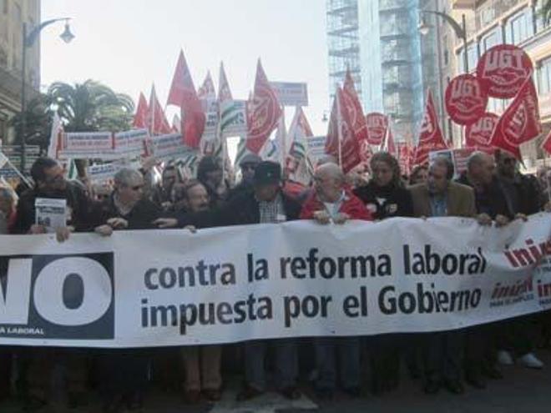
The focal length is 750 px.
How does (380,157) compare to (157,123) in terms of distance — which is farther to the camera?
(157,123)

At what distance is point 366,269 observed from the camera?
6319 mm

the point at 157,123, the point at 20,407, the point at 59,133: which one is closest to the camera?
the point at 20,407

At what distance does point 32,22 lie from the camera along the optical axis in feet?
161

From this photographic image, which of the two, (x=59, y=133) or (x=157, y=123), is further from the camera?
(x=157, y=123)

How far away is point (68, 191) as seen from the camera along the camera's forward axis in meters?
6.47

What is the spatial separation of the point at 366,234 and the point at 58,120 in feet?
30.1

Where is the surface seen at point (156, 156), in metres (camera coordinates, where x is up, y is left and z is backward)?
(0.79, 1.89, -11.88)

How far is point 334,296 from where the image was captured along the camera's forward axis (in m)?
6.24

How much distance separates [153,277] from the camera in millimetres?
6105

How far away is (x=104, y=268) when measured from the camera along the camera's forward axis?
19.9 ft

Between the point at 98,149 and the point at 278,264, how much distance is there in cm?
752

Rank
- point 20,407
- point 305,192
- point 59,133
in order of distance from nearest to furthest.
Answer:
1. point 20,407
2. point 305,192
3. point 59,133

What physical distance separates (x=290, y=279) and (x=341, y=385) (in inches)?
38.3

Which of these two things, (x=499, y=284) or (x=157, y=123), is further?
(x=157, y=123)

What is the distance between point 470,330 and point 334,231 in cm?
147

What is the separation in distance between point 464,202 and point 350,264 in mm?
1265

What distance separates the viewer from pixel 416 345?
21.5 ft

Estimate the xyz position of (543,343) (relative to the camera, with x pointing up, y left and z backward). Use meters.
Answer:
(-1.40, -2.74, -7.83)

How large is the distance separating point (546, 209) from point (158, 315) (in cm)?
375

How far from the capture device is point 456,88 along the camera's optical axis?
12756 millimetres

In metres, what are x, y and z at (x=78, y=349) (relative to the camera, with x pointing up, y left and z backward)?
(-1.16, 1.60, -6.05)

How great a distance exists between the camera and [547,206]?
23.6 ft
